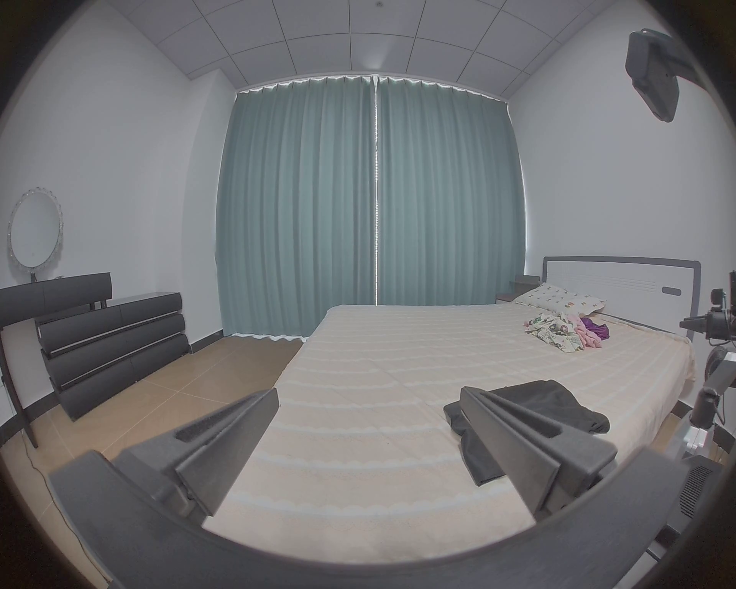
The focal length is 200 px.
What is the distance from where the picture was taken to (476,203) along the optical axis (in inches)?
69.87

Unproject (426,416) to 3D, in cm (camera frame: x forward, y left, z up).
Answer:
(35.8, -12.2, -24.7)

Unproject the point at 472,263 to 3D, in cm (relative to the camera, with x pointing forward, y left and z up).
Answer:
(186.1, -107.4, 31.7)

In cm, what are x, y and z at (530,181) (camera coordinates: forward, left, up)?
(160.2, -180.0, 124.5)

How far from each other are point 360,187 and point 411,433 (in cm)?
189.7

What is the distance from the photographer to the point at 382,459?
258 mm

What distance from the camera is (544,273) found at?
1.54 m

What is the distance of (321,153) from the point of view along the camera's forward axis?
5.471 ft

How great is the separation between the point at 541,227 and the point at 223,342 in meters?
3.46

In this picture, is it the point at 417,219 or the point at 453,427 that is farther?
the point at 417,219

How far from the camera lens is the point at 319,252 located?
1.83 metres

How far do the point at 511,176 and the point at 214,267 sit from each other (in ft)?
11.02

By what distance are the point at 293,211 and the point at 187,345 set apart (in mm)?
1560

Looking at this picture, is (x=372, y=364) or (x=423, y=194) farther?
(x=423, y=194)

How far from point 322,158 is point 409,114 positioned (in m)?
1.05

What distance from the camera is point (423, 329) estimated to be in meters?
0.95

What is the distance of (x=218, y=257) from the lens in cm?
177.5

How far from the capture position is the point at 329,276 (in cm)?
187.0

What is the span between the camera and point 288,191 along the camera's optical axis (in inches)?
67.84

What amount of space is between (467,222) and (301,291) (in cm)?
178.5

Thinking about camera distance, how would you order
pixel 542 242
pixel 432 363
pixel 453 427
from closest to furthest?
pixel 453 427 < pixel 432 363 < pixel 542 242

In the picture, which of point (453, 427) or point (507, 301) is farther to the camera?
point (507, 301)

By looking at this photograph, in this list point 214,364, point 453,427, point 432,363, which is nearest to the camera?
point 453,427
